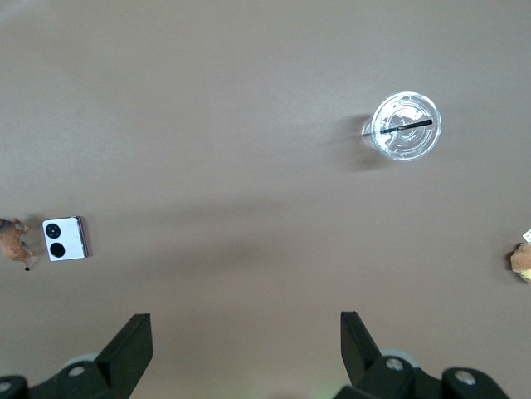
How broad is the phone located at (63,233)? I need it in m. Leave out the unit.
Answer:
0.079
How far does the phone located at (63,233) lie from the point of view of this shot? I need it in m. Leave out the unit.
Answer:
0.635
